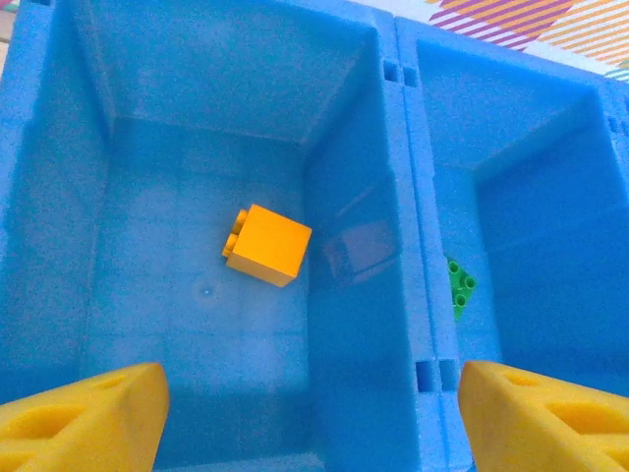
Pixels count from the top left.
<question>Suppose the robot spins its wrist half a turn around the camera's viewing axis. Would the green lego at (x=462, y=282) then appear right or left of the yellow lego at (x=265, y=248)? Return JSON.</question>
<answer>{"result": "left"}</answer>
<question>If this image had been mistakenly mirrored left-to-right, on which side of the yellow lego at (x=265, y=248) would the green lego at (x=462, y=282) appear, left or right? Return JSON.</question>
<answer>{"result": "left"}</answer>
